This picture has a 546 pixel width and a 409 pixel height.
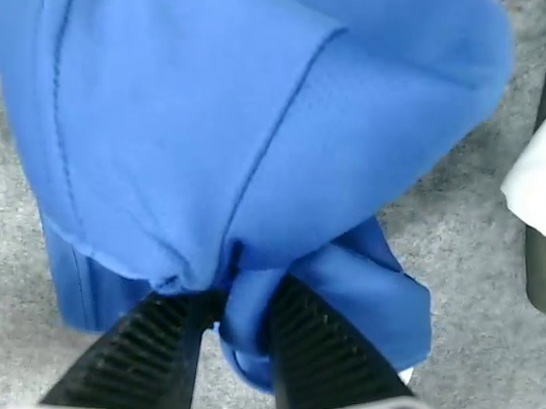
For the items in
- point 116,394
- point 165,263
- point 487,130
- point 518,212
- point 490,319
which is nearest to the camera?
point 116,394

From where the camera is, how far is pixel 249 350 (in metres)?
0.117

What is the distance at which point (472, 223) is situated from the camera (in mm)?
206

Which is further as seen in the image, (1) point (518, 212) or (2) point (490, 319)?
(2) point (490, 319)

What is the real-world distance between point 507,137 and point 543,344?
0.400 ft

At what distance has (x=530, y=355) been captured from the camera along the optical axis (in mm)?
244

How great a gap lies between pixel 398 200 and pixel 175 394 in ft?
0.456

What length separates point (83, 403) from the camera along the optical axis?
3.11 inches

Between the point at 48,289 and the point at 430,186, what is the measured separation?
19.2 centimetres

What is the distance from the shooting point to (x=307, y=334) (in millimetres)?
104

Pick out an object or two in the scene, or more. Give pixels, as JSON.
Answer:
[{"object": "blue shirt", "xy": [252, 127]}]

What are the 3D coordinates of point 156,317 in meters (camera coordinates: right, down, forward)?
(-0.027, 0.026, 0.105)

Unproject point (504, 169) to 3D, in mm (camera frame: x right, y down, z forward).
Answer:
(96, -15, 193)

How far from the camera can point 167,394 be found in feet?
0.283

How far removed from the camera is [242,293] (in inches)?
4.55

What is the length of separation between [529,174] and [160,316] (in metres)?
0.130

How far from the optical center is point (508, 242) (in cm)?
21.0

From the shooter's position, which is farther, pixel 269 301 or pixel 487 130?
pixel 487 130
